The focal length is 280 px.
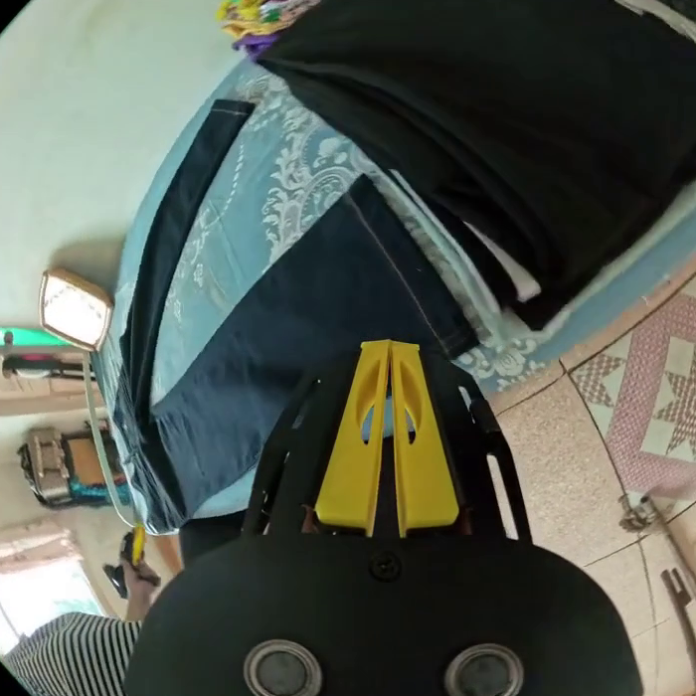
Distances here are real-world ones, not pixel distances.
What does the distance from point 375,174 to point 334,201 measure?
64 millimetres

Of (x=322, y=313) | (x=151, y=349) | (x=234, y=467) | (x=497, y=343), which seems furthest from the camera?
(x=151, y=349)

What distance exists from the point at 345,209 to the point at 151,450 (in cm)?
79.9

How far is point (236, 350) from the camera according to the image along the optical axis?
1.481 feet

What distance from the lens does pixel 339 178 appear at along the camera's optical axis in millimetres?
337

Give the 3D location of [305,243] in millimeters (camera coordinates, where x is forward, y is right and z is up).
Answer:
(363, -59, 140)

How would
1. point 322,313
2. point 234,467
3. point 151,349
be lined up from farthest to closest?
point 151,349 > point 234,467 > point 322,313

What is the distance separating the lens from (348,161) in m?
0.330

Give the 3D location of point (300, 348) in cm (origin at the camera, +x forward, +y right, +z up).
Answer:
(36.8, -6.2, 0.0)

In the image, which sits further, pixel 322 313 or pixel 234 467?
pixel 234 467

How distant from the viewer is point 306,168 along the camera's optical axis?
1.220 feet

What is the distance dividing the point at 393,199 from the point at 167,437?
0.736 m

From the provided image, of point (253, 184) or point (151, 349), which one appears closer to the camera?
point (253, 184)

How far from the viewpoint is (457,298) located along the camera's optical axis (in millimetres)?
256

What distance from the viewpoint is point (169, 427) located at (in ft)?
2.040

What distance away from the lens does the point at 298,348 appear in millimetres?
370

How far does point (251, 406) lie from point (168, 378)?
36.4cm

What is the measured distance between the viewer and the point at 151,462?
664 millimetres

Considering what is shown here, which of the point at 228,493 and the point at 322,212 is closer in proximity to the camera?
the point at 322,212

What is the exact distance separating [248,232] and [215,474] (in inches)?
18.28

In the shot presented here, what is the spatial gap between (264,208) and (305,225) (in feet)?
0.361

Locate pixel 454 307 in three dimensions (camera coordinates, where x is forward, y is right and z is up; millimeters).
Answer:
(258, 103, 40)

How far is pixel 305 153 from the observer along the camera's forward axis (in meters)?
0.375
